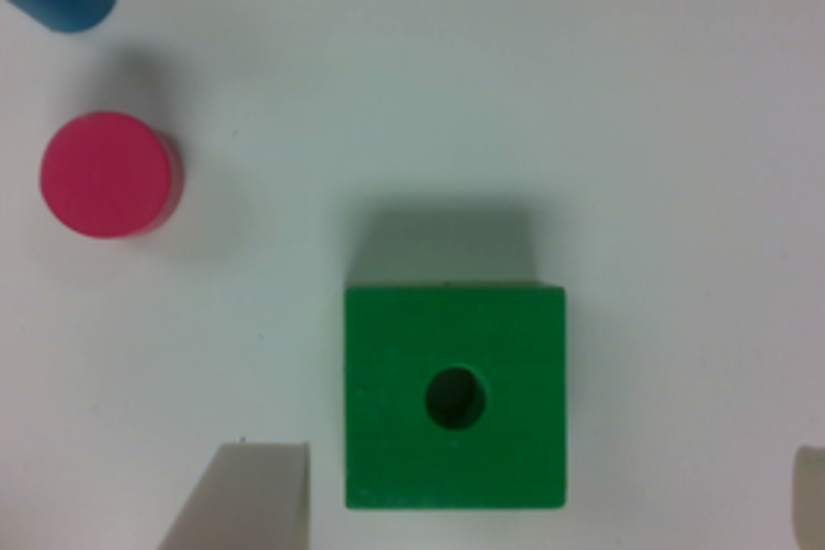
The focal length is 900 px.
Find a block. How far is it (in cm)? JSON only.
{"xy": [456, 368], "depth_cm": 24.6}
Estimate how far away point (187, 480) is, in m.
0.272
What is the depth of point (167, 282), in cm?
27.2
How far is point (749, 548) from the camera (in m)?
0.277
